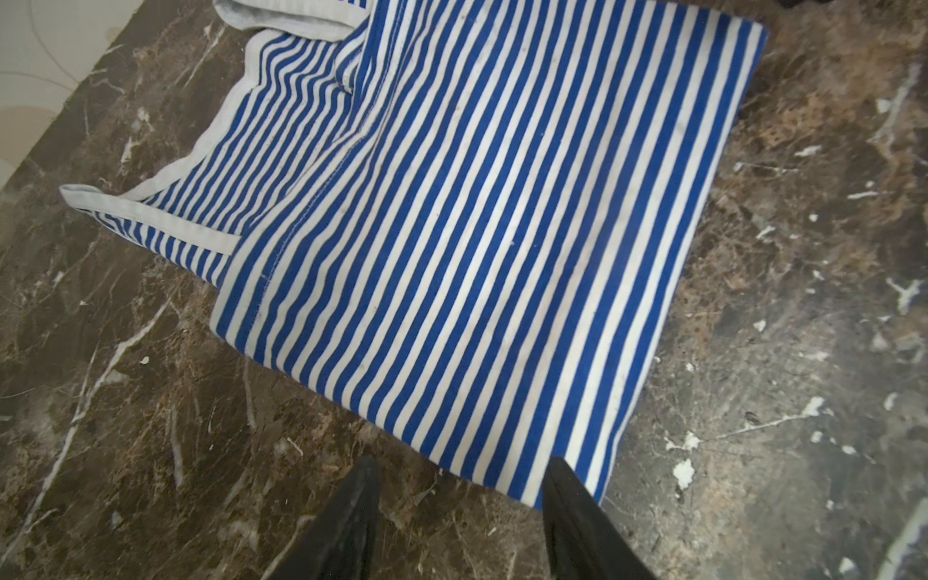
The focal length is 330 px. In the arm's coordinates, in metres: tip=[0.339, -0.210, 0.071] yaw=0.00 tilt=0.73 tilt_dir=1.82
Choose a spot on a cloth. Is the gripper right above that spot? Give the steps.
Cloth: at (433, 200)
Going straight down, the gripper lands at: (486, 437)
Error right in the image ≈ -0.024 m
Error up in the image ≈ 0.108 m
Image right, in the arm's axes = (cos(yaw), sin(yaw)) = (cos(0.00), sin(0.00)) = (1.000, 0.000)
Image up, in the arm's axes = (-sin(yaw), cos(yaw)) = (0.000, 1.000)
Move = error right × image right + error up × image up = -0.024 × (1.000, 0.000) + 0.108 × (0.000, 1.000) = (-0.024, 0.108) m
New position = tip + move = (0.339, -0.210) + (-0.024, 0.108) = (0.315, -0.102) m
Length of the move = √((-0.024)² + 0.108²) = 0.111 m
Lined up (within 0.02 m)? 0.111 ≥ 0.02, so no
